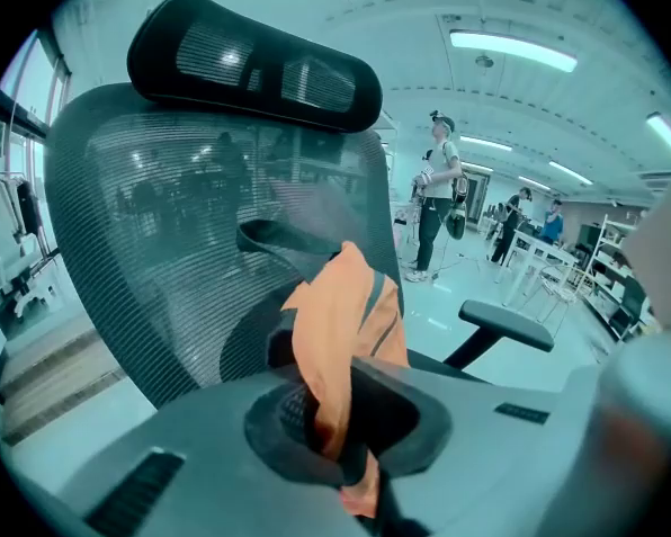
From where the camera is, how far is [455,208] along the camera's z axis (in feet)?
4.936

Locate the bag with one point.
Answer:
(340, 325)

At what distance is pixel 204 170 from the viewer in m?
0.141

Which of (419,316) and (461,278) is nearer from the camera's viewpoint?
(419,316)

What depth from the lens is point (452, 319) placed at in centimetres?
125.2

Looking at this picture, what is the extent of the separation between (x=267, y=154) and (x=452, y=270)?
2568 millimetres

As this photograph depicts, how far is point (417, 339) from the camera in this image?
1.065 metres

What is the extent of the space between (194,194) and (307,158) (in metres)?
0.164

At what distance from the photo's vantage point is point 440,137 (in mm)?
1282

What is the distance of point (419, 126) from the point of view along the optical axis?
3.364m

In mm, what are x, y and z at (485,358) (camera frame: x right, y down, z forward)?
(1164, 695, 950)

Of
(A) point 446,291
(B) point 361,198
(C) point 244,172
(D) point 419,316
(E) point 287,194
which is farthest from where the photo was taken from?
(A) point 446,291

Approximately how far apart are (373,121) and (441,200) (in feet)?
5.005

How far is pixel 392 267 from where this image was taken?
35.5 cm

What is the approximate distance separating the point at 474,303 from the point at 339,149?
0.445 metres

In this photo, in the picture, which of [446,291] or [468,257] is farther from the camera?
[468,257]

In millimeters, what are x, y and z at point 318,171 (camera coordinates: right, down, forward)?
(-28, -150, 245)

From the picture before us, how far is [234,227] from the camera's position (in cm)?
17.3
